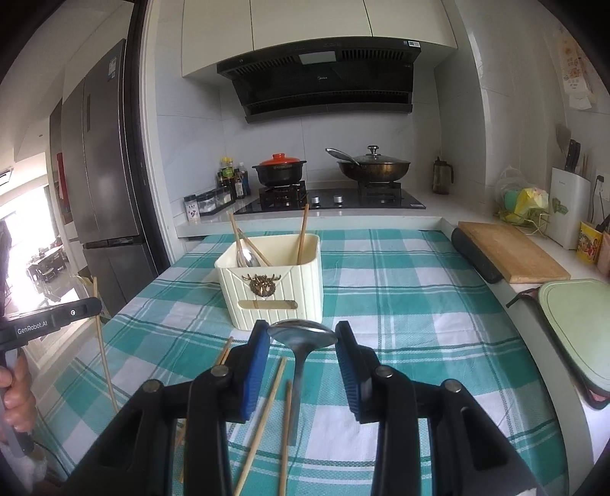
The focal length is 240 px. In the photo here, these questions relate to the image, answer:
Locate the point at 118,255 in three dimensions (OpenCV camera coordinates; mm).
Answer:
(-997, -45, 996)

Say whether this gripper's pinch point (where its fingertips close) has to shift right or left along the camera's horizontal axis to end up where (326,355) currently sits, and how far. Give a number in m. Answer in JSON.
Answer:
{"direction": "right", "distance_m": 0.036}

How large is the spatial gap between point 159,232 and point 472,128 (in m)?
1.38

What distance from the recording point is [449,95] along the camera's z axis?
29.35 inches

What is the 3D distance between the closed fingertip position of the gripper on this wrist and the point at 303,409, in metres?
0.19

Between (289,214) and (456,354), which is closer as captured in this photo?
(456,354)

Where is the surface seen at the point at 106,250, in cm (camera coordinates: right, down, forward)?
(-112.8, -7.6, 101.3)

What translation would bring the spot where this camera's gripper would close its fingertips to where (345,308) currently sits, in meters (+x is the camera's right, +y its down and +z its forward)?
(0.080, 0.046, 0.293)

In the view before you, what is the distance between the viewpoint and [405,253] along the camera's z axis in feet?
1.93

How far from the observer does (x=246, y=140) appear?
122.5 centimetres

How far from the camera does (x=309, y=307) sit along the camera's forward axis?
35.7 centimetres

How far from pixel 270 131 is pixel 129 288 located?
48.02 inches

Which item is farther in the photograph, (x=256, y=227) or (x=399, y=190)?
(x=399, y=190)

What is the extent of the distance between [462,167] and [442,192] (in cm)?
21.0

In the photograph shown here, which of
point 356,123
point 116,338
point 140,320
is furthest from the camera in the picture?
point 356,123

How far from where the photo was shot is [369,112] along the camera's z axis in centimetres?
103.3

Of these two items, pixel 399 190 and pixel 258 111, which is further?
pixel 258 111

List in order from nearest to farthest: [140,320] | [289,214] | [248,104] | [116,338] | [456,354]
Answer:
[456,354] < [116,338] < [140,320] < [289,214] < [248,104]

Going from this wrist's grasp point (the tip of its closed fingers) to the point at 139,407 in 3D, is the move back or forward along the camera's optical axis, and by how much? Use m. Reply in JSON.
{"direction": "back", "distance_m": 0.081}

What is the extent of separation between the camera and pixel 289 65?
2.645 ft

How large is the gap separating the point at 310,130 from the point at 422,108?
653 millimetres

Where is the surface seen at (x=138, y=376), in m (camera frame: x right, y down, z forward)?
(-0.273, 0.190, 0.290)

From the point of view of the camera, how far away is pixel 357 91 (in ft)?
2.94

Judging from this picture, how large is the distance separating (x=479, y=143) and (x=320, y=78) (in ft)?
2.53

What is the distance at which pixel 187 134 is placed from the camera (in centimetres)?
89.8

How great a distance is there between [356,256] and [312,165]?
2.731 feet

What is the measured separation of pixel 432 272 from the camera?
0.48 m
